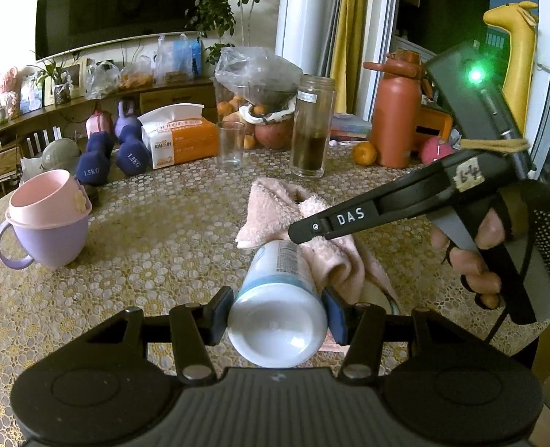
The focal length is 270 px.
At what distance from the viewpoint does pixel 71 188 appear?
0.239 meters

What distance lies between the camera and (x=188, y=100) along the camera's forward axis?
4.968 ft

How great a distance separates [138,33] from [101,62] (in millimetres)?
325

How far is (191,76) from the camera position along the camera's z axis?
1569 mm

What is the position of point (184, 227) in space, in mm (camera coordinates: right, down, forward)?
(-119, 5, 347)

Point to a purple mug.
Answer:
(47,235)

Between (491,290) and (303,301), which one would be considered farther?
(491,290)

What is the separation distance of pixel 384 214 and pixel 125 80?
5.843 ft

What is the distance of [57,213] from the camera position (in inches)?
8.56

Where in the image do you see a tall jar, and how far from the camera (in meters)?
[311, 125], 0.433 meters

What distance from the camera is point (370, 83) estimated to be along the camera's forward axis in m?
1.566

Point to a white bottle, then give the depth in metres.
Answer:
(279,312), 0.111 metres

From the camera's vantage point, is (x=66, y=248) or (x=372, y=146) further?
(x=372, y=146)

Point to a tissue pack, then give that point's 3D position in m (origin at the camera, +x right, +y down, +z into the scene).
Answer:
[178, 136], at (-0.178, -0.160, 0.464)

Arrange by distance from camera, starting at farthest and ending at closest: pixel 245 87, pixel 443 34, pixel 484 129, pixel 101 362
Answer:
pixel 443 34 → pixel 245 87 → pixel 484 129 → pixel 101 362

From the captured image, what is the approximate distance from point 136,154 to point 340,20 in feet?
4.982

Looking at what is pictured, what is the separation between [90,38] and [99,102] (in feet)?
1.571

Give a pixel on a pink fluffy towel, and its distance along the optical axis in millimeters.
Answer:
(277, 213), 231 millimeters

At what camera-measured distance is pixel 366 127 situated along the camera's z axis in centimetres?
66.8

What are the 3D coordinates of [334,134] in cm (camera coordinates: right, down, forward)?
(15.1, -22.7, 66.5)

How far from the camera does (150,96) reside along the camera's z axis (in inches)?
54.59

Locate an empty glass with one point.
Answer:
(230, 145)

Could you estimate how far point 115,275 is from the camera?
0.872 feet
